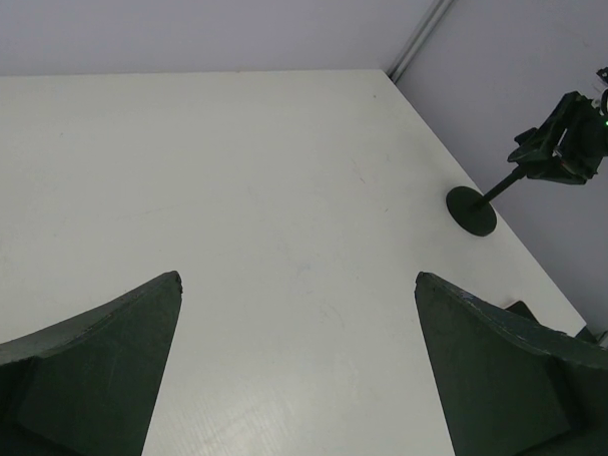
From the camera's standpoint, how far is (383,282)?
22.89 inches

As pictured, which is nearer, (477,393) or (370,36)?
(477,393)

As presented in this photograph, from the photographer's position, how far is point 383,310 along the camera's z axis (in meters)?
0.55

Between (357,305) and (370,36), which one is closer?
(357,305)

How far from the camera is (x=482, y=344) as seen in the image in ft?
0.31

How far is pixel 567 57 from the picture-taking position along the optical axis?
2.308 ft

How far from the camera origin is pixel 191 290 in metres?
0.46

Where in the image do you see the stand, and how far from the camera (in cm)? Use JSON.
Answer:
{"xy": [472, 210], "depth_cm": 76.0}

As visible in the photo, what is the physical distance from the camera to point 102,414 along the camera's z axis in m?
0.09

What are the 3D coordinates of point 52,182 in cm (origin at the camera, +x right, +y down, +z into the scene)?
(-29.7, -5.3, 45.9)

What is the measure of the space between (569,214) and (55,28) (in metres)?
0.90

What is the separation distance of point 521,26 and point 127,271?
812 mm

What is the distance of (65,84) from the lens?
54.5 centimetres

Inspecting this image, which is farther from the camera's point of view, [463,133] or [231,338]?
[463,133]

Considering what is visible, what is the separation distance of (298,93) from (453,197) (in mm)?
359

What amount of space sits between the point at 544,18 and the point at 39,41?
820 millimetres

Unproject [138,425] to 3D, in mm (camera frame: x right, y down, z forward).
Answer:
(-47, 57, 110)

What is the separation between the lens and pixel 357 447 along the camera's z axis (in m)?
0.43
